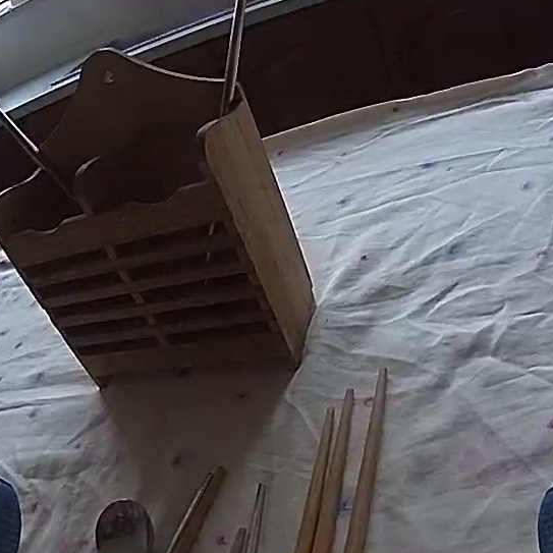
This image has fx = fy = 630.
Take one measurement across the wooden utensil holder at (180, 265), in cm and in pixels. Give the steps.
Real size ≈ 18.6 cm
Opposite edges: (83, 65), (192, 367)
Size in the image = √((192 - 83)² + (367 - 65)²) = 321 px
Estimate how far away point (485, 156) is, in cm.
45.6
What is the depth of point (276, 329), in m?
0.329
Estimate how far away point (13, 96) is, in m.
1.658
